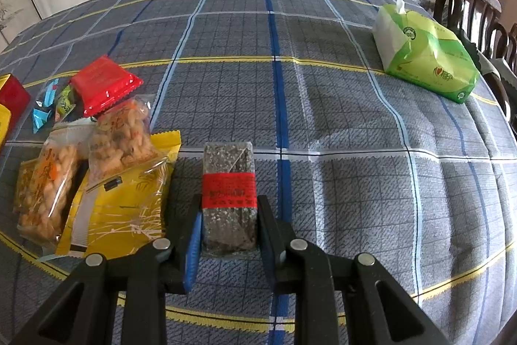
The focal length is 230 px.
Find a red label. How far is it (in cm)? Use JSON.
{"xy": [224, 189], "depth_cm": 10.7}
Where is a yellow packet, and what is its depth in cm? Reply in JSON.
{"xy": [111, 223], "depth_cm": 10.8}
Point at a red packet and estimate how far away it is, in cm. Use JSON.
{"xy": [103, 81], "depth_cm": 19.2}
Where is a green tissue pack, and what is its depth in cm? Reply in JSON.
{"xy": [405, 38], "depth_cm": 15.7}
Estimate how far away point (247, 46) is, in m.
0.227
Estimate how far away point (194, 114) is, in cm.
18.0
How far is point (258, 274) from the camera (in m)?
0.111
